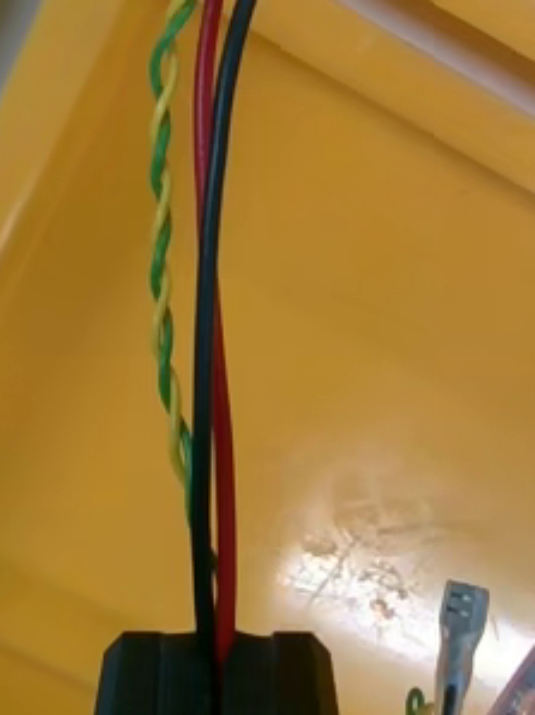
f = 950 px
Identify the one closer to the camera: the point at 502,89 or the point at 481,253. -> The point at 502,89
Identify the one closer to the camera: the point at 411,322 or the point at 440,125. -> The point at 440,125
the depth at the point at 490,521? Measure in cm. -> 34.5 cm
